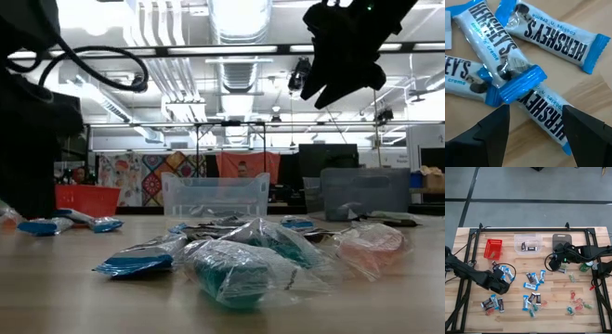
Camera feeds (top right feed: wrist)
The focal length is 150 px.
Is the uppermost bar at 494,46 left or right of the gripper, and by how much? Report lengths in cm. Probably 3cm to the left.
